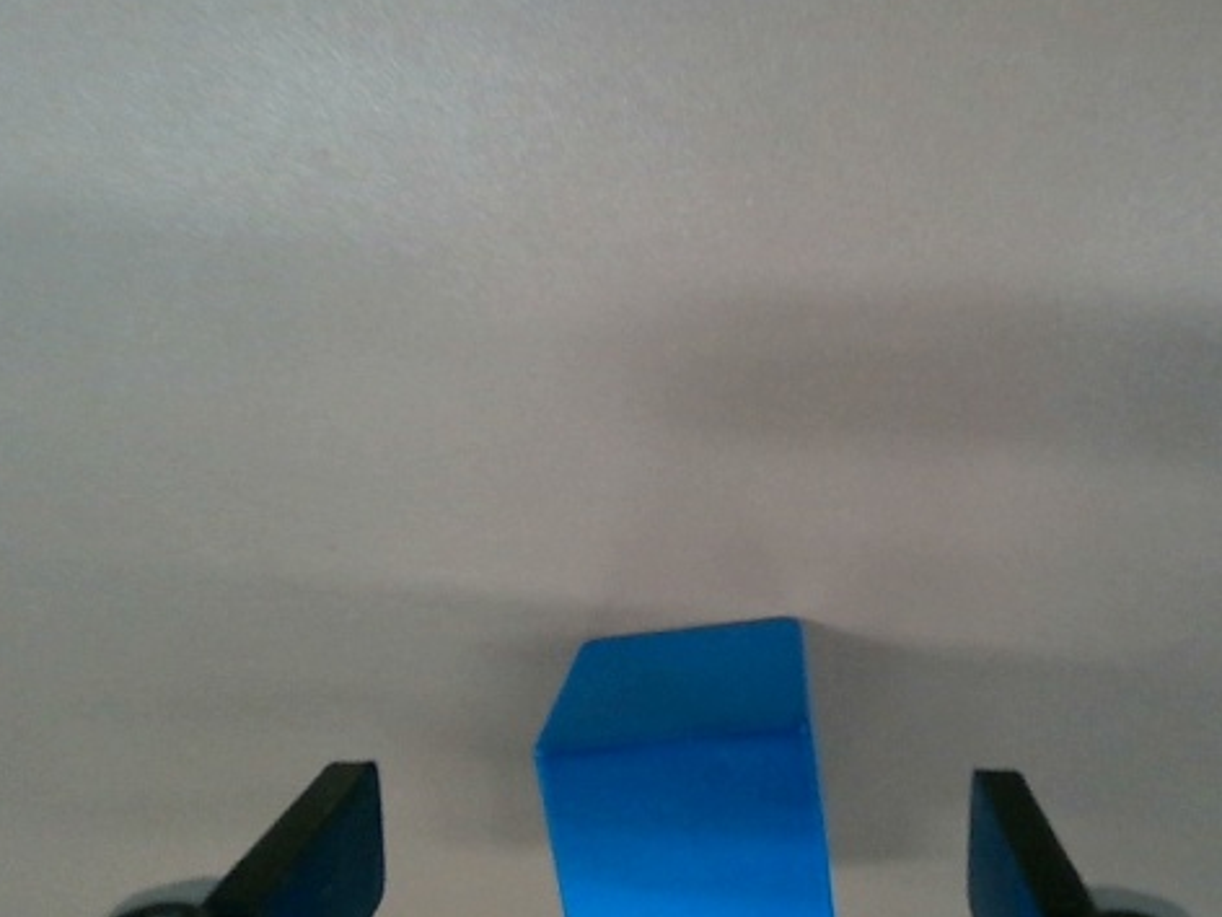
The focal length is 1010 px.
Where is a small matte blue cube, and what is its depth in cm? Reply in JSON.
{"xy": [689, 801], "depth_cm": 17.7}
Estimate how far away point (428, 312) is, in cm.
21.0
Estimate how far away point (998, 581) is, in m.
0.22
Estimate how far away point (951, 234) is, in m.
0.20
